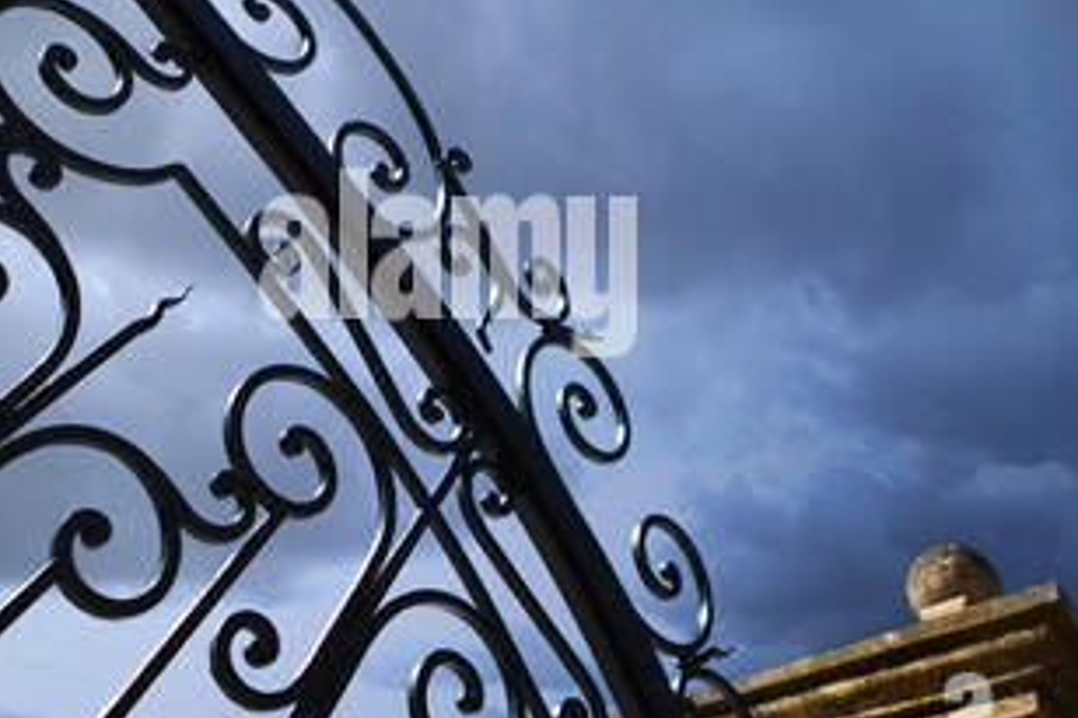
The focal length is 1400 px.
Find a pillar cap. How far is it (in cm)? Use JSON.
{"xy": [950, 579], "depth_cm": 468.8}
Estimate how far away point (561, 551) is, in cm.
357.4
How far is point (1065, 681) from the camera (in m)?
4.06
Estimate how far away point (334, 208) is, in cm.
356.7
